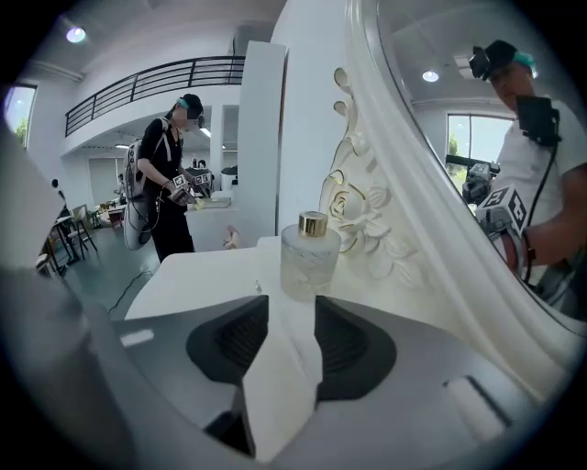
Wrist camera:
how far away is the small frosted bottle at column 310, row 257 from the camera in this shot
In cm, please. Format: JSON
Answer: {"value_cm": 15.1}
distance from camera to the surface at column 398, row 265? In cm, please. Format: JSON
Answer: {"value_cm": 14.6}
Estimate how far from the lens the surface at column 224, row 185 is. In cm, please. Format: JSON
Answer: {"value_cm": 216.3}
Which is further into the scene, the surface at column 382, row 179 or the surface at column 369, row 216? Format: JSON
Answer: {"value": "surface at column 369, row 216"}
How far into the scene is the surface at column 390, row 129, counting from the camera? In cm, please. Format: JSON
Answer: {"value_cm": 12.6}
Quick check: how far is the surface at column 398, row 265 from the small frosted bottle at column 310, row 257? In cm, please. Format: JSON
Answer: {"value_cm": 11.2}
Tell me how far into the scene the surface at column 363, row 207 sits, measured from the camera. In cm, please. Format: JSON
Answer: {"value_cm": 18.4}
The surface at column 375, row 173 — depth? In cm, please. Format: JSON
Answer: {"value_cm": 16.3}
